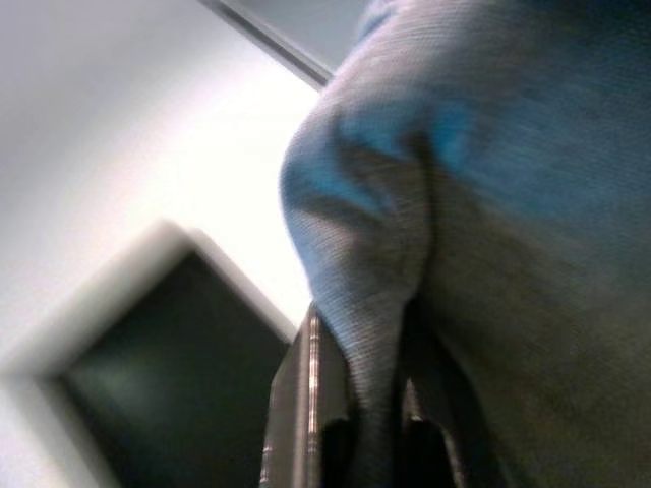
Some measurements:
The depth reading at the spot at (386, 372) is 6.9 cm.
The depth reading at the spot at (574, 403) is 8.2 cm.
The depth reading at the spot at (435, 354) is 6.9 cm.
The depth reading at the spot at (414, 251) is 7.7 cm.
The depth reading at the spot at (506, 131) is 7.4 cm.
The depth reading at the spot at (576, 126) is 7.2 cm.
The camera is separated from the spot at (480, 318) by 8.2 cm.
